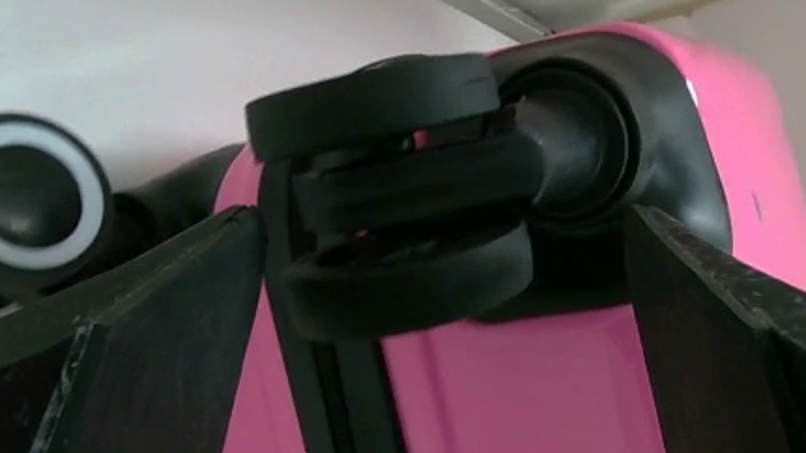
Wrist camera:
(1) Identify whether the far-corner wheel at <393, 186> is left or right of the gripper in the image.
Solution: left
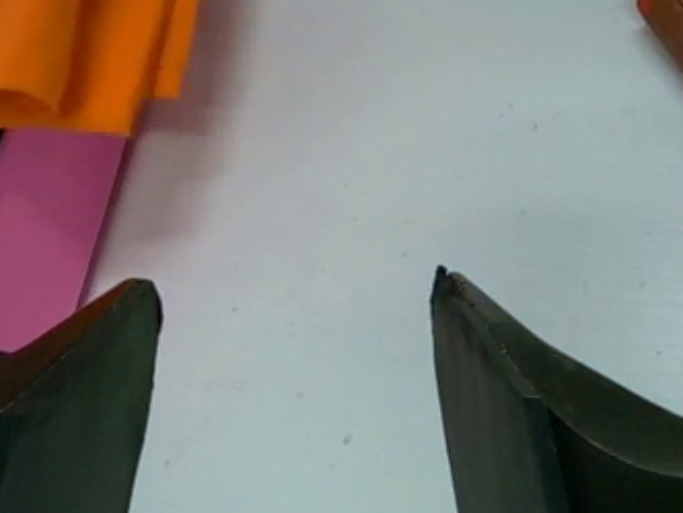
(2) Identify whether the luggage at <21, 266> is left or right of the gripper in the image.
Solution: left
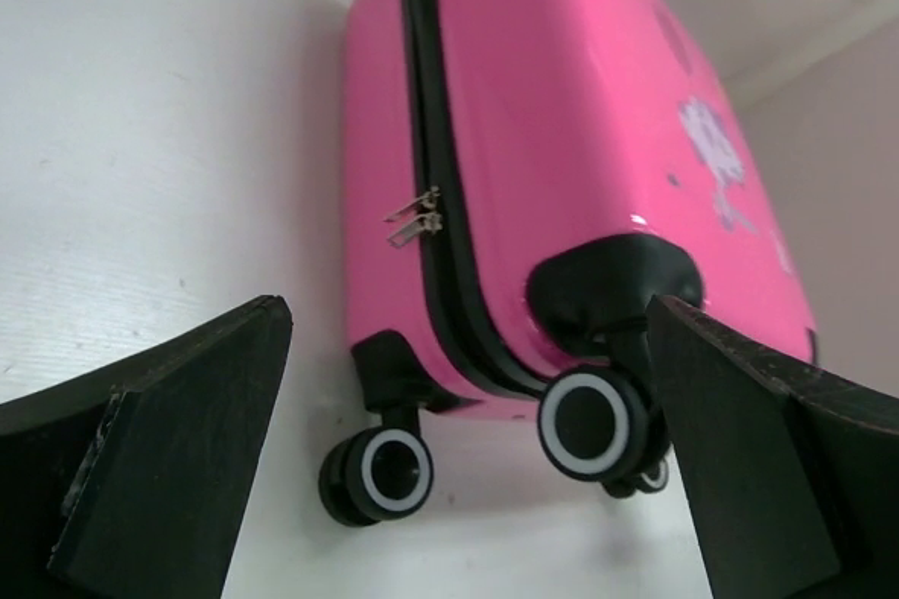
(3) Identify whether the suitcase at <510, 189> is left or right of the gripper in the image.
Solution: right
